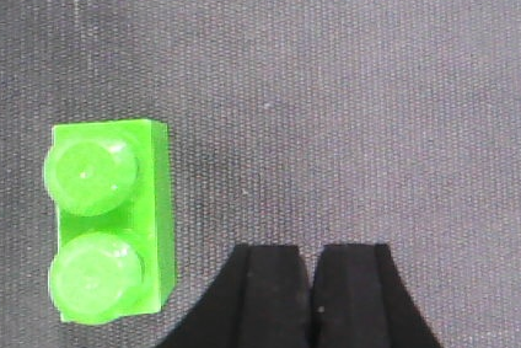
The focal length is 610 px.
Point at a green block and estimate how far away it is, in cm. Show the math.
Position in the image: (108, 185)
Edges: (105, 122), (114, 319)
Span in the image = √((114 - 105)² + (319 - 122)²) = 197 px
True span ≈ 6.1 cm
Depth = focal length · true span / span in the image = 610 · 6.1 / 197 = 18.9 cm
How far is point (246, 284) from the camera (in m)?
0.095
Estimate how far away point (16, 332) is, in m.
0.225
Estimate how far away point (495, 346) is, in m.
0.231
